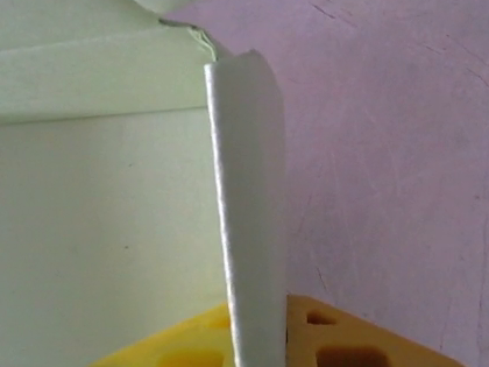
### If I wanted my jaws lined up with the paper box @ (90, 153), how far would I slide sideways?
left by 58 mm

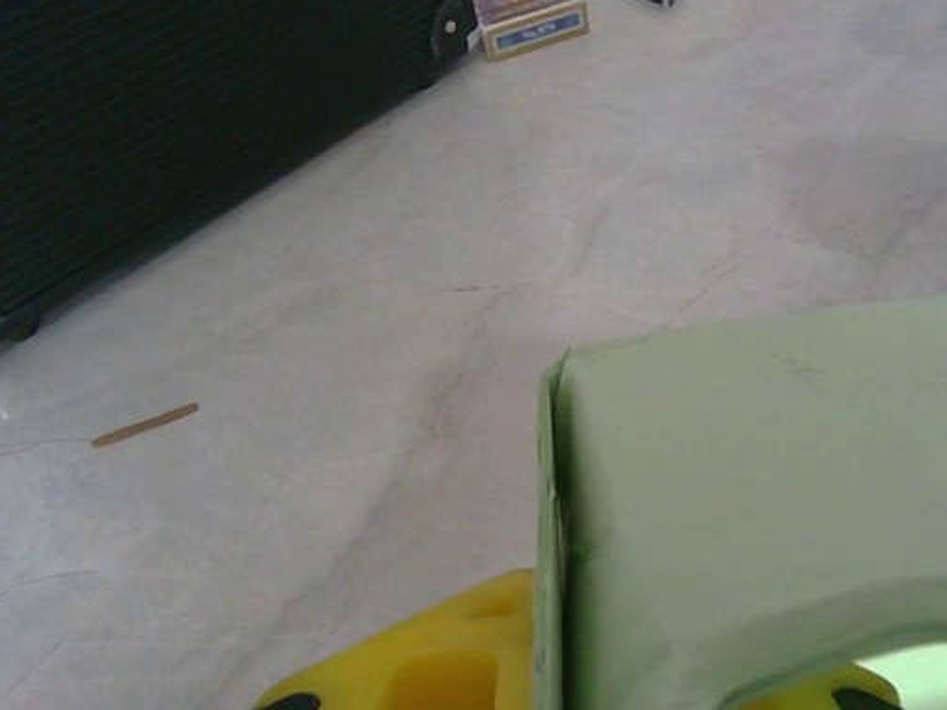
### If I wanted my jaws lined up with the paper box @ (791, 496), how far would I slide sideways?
right by 22 mm

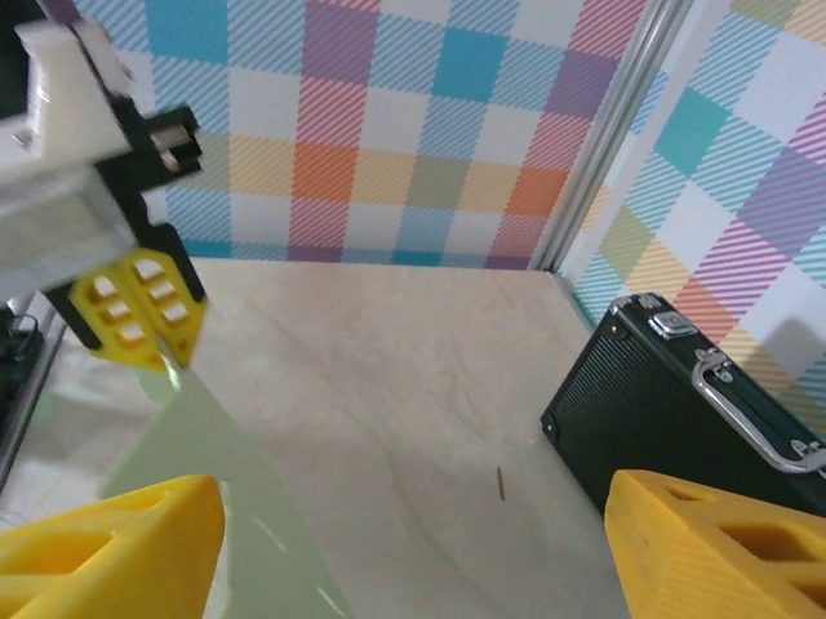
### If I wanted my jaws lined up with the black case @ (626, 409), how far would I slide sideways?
right by 202 mm

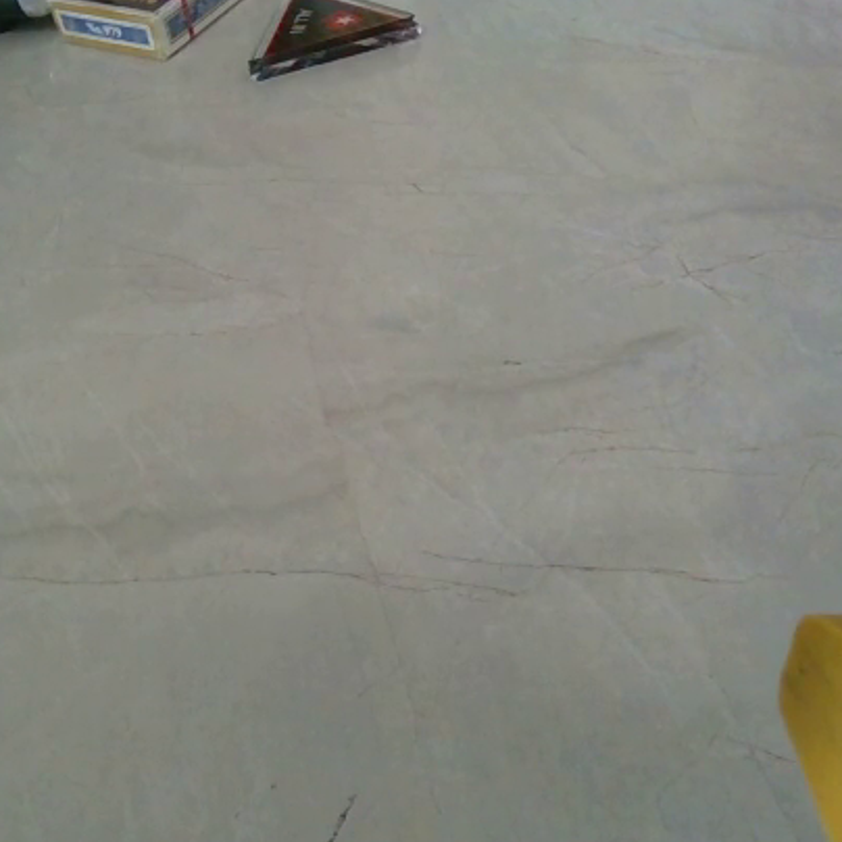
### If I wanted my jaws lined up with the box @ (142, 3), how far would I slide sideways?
left by 93 mm

